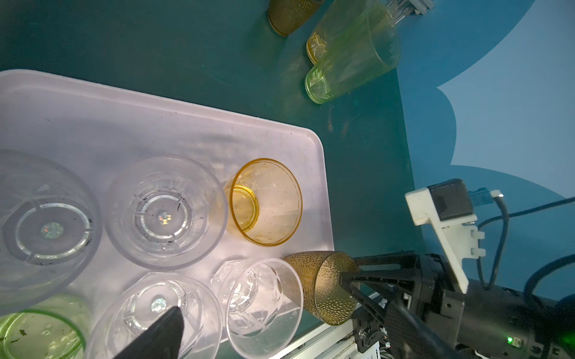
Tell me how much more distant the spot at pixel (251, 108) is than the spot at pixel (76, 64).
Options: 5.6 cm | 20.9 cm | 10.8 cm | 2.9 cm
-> 10.8 cm
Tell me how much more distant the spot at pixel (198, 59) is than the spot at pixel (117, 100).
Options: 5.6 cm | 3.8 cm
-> 5.6 cm
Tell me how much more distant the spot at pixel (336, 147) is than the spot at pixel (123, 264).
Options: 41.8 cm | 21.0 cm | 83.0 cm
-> 21.0 cm
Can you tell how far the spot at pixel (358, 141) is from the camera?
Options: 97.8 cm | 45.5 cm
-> 45.5 cm
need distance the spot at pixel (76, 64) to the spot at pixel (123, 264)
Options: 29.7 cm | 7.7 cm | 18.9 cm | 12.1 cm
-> 18.9 cm
